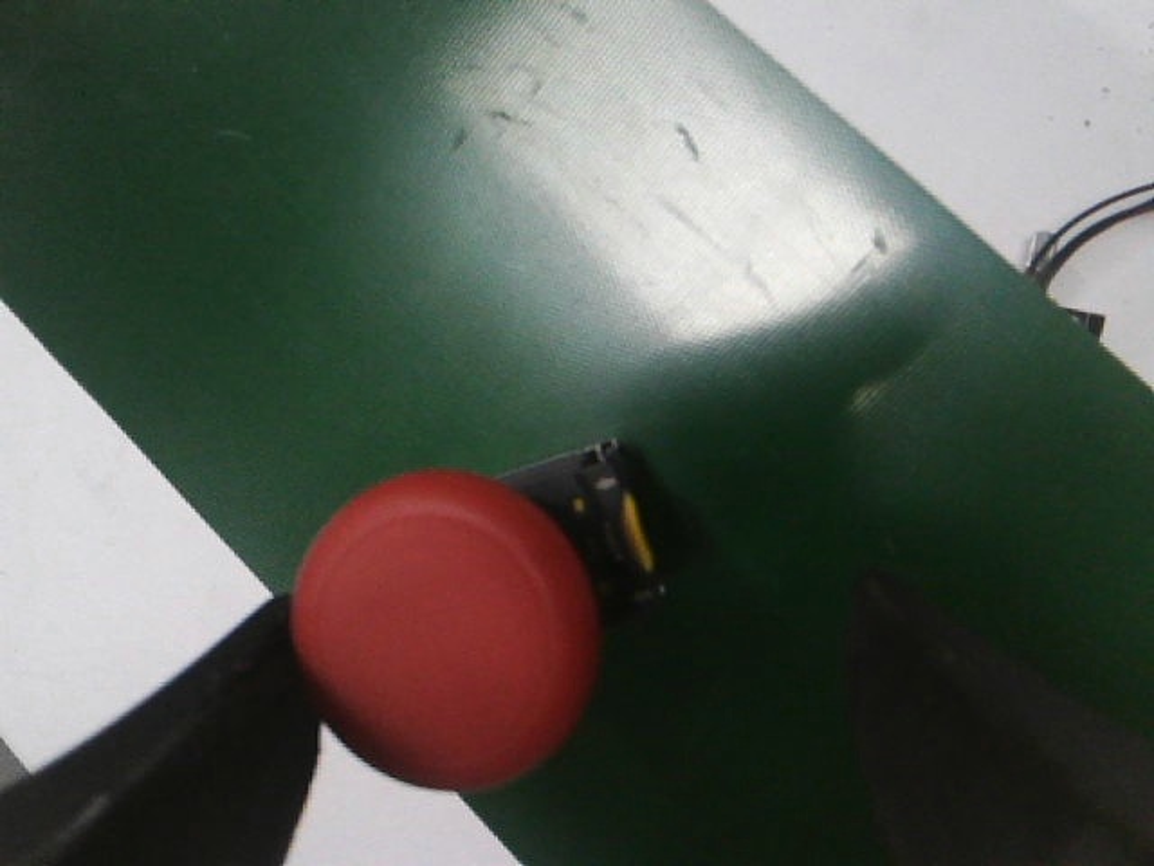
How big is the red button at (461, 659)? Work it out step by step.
Physical size ≈ 3.6 cm
Opposite edges: (383, 482), (513, 776)
Size in pixels = √((513 - 383)² + (776 - 482)²) = 321 px
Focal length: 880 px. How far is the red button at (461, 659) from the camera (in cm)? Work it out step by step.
Distance = focal length · physical size / size in pixels = 880 · 3.6 / 321 = 9.9 cm
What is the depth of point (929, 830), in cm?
9.4
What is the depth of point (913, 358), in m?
0.154
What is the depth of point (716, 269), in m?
0.159
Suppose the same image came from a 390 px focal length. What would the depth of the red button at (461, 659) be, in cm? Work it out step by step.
Distance = focal length · physical size / size in pixels = 390 · 3.6 / 321 = 4.4 cm
